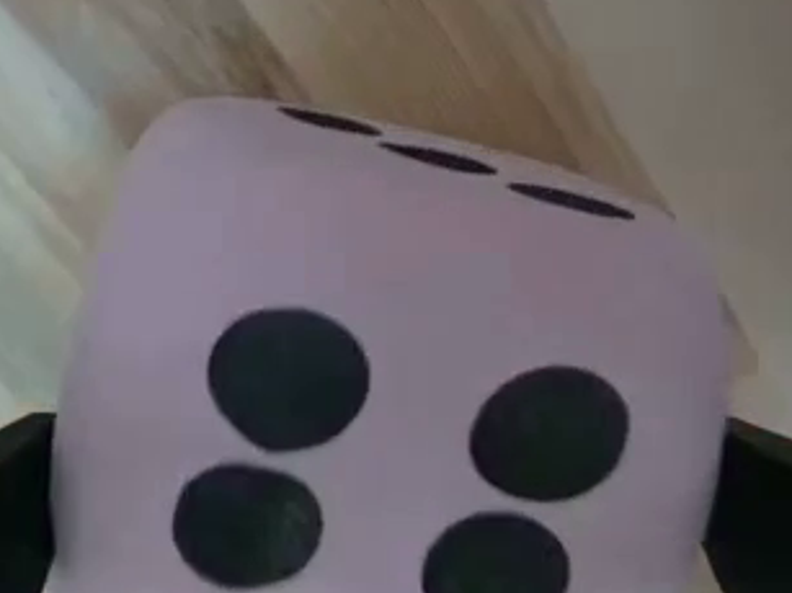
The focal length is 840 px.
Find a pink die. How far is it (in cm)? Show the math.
Pixel: (396, 434)
Edges: (62, 390), (705, 530)
Size in pixels = √((705 - 62)² + (530 - 390)²) = 658 px
Actual size ≈ 7.3 cm
Distance from the camera = focal length × actual size / size in pixels = 840 × 7.3 / 658 = 9.3 cm
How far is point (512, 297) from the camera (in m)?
0.086
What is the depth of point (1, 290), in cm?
16.4
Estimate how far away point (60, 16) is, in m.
0.148
